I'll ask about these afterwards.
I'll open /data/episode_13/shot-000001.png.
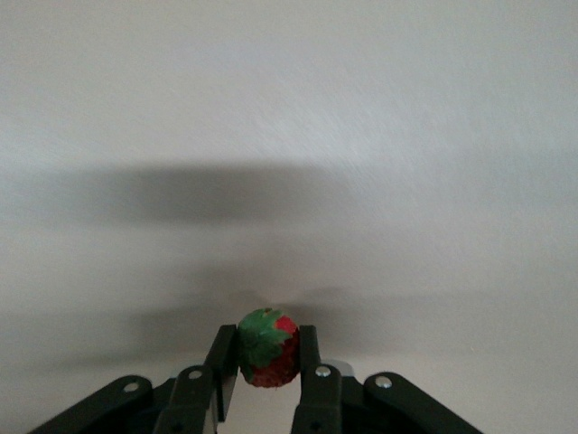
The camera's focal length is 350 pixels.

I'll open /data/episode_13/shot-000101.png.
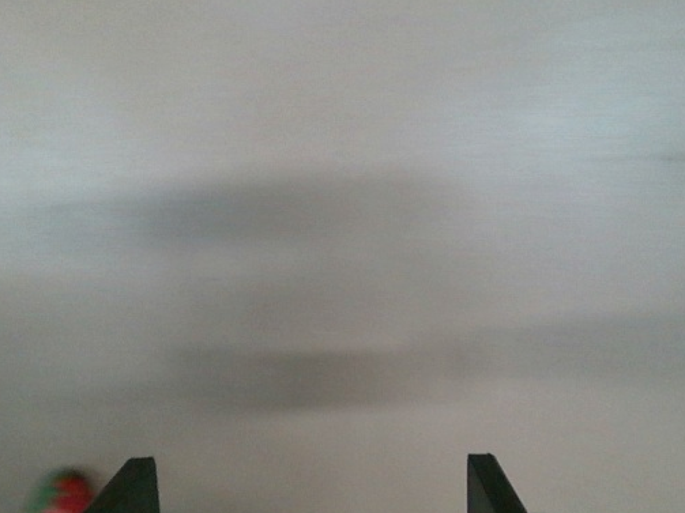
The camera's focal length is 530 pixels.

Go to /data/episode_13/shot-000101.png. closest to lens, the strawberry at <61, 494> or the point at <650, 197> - The point at <650, 197>.
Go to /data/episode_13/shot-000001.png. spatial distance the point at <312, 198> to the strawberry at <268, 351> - 0.073 meters.
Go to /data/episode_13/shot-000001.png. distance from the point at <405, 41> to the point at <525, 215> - 0.106 meters.
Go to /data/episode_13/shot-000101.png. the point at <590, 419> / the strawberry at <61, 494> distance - 0.281 meters.
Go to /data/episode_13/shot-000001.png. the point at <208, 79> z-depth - 0.162 meters.
